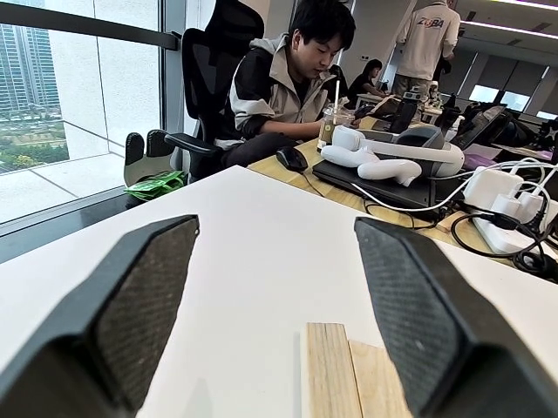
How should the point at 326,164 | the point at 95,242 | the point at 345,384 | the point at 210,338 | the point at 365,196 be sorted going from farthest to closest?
the point at 326,164
the point at 365,196
the point at 95,242
the point at 210,338
the point at 345,384

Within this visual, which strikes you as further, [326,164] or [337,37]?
[337,37]

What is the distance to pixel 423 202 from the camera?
509 mm

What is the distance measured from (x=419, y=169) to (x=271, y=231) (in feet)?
1.235

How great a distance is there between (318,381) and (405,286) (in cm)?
14.4

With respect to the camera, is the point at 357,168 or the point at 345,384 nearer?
the point at 345,384

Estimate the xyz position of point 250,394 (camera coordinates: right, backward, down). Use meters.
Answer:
(-0.018, -0.181, 0.122)

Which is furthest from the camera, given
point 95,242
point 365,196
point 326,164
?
point 326,164

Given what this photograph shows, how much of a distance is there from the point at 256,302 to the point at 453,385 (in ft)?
0.695

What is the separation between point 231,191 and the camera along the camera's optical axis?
43.7cm

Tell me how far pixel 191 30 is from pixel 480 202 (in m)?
1.102

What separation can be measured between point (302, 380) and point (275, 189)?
12.93 inches

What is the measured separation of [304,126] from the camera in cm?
93.3

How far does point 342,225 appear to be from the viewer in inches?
16.18

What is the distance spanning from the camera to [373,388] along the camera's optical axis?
17.9 centimetres

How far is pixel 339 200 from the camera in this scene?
50.8 cm

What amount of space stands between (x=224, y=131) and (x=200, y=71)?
0.826 ft

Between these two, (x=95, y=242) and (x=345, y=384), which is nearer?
(x=345, y=384)

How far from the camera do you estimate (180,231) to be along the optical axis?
0.086m

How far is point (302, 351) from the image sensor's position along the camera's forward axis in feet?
0.707

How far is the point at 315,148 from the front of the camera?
0.820m

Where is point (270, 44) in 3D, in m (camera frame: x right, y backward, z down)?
(-0.023, -0.971, -0.627)

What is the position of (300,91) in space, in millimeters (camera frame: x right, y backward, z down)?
(93, -1057, -500)
